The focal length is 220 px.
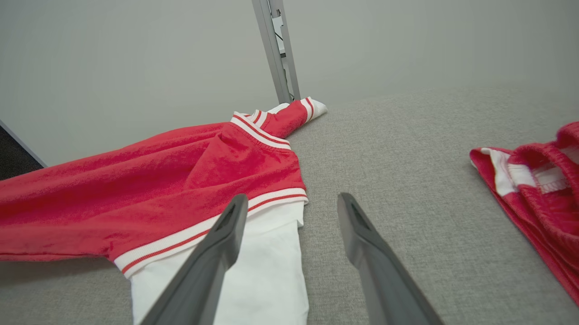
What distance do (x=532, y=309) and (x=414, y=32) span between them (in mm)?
618

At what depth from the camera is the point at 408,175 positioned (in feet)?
0.647

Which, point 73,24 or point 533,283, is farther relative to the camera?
point 73,24

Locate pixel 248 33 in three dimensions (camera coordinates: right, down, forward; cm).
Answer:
(-10.3, -36.6, 55.3)

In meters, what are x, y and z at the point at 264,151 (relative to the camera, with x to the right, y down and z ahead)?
(-0.027, -0.031, 0.244)

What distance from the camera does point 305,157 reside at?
0.250 m

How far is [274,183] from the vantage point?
213 mm

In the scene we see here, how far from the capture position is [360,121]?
0.296 m

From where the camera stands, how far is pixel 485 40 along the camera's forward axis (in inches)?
20.38

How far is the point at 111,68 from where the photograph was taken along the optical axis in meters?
0.615

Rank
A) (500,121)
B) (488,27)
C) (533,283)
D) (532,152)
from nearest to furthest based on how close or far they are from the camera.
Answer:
1. (533,283)
2. (532,152)
3. (500,121)
4. (488,27)

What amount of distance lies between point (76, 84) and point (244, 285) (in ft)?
2.832

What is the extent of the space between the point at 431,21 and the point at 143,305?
2.378 feet

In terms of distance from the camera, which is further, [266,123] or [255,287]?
[266,123]

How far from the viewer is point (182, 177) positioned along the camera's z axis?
24.7cm

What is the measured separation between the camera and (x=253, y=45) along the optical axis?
22.43 inches

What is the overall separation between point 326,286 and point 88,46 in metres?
0.837

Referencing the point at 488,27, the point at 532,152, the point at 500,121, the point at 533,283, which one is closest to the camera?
the point at 533,283

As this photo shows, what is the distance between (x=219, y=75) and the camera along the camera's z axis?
0.617 metres

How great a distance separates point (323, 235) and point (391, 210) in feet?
0.186

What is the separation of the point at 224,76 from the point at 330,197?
563 mm

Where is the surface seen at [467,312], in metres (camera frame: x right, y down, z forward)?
(0.098, 0.072, 0.118)
